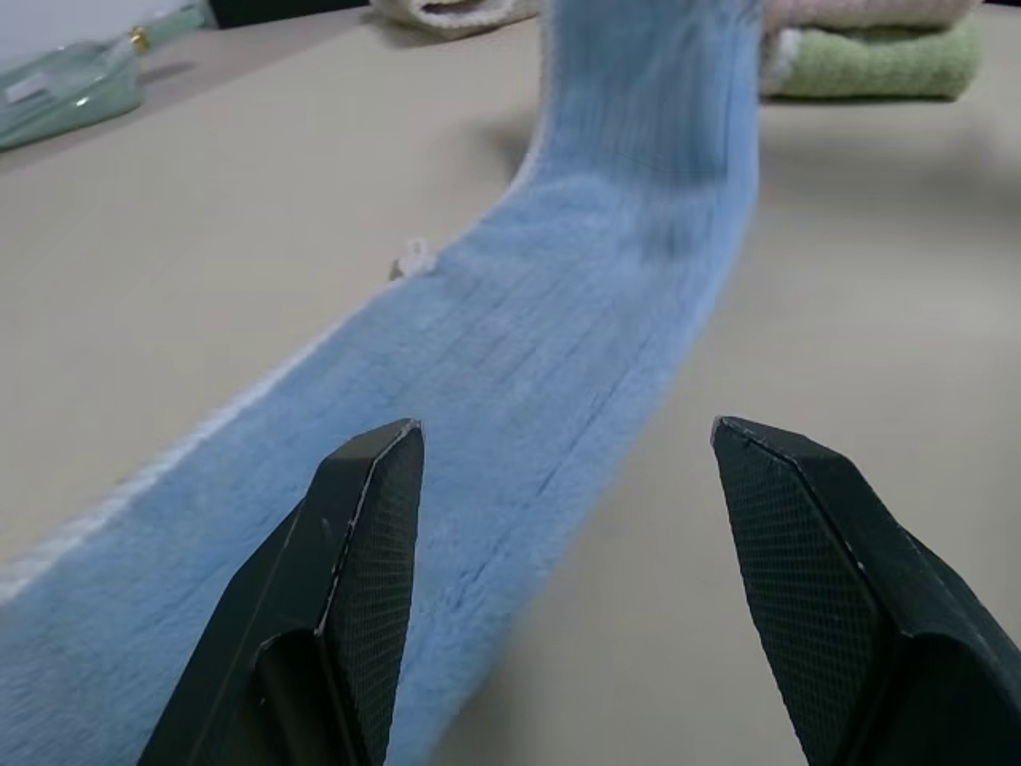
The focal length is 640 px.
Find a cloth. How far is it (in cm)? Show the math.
Location: (806, 63)
Edges: (868, 31), (872, 96)
Apparent span = √((872 - 868)² + (96 - 31)²) = 65 px
Actual span ≈ 3.7 cm
Depth = focal length · actual span / apparent span = 640 · 3.7 / 65 = 36.4 cm
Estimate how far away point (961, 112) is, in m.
0.345
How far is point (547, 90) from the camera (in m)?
0.290
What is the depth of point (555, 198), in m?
0.273
